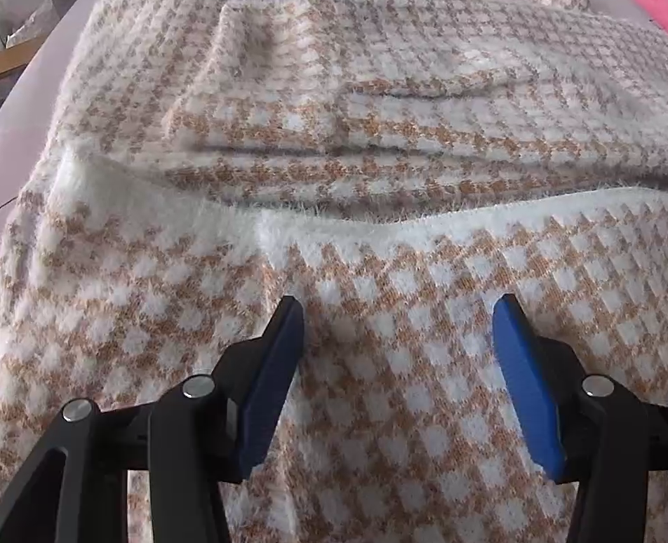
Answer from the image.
- nearest to cam (the surface at [137, 497]|the surface at [170, 230]): the surface at [137, 497]
- the surface at [402, 515] range from camera: 0.102 meters
- the surface at [260, 144] observed depth: 0.158 meters
- farther from lens, the surface at [294, 488] or the surface at [218, 133]: the surface at [218, 133]
- the surface at [556, 506] camera depth: 0.095 meters
- point-to-point distance the surface at [218, 133]–the surface at [402, 515]: 0.142 meters
